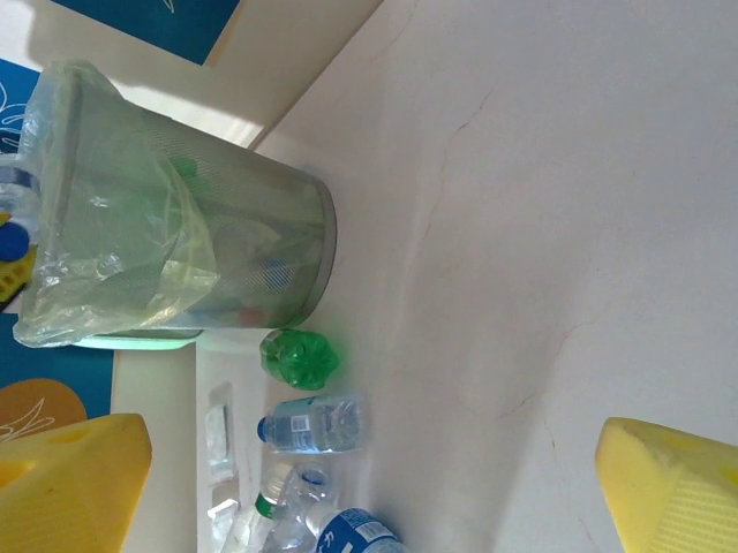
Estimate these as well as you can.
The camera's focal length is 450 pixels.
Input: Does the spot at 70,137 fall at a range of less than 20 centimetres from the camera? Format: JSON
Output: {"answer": false}
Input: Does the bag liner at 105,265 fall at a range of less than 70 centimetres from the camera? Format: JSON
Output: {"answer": true}
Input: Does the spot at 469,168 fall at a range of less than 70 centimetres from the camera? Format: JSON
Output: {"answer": true}
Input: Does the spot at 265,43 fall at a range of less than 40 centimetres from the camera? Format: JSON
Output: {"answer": false}
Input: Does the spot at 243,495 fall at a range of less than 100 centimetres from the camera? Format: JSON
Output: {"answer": true}
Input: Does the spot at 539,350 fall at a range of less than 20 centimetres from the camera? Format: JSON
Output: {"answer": false}
